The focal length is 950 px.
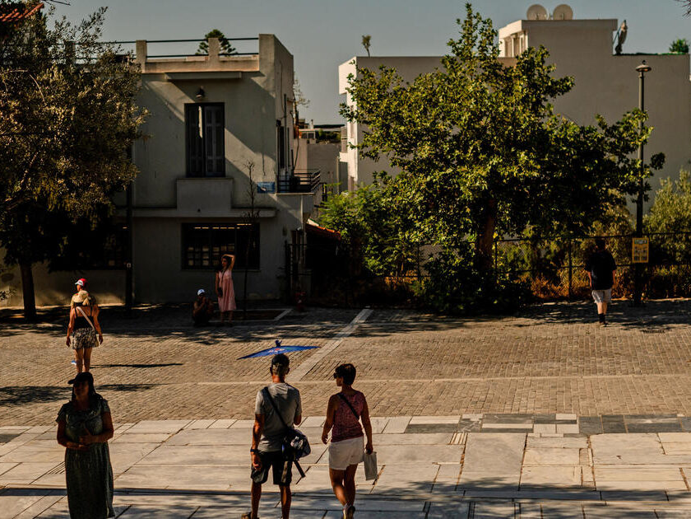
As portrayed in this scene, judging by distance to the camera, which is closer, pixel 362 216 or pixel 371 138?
pixel 371 138

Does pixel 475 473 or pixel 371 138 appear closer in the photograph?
pixel 475 473

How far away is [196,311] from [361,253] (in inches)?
240

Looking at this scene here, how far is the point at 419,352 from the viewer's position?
58.1 ft

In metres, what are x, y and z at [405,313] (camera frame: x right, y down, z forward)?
(1.43, 1.29, 22.71)

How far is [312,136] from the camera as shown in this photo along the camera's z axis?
5839 centimetres

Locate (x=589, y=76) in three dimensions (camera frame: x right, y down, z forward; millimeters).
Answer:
(10860, -8151, 42375)

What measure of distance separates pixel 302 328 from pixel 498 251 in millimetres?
5820

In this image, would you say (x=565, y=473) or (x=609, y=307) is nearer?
(x=565, y=473)

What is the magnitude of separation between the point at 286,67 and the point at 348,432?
22.0 meters

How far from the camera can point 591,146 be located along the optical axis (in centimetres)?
2089

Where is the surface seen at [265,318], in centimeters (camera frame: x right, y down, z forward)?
(-195, 143, 2306)

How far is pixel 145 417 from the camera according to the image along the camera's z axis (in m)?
13.6

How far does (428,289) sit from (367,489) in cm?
1293

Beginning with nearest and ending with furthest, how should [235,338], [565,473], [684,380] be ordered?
[565,473] → [684,380] → [235,338]

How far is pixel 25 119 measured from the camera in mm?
17356

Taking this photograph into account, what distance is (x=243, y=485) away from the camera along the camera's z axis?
9.94m

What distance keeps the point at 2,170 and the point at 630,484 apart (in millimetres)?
8918

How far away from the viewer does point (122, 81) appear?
23.0 m

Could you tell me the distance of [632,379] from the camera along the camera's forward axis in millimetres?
14417

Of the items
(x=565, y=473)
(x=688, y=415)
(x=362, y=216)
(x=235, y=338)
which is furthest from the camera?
(x=362, y=216)

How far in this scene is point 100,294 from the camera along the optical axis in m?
27.3

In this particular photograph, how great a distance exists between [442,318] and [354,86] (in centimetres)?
590
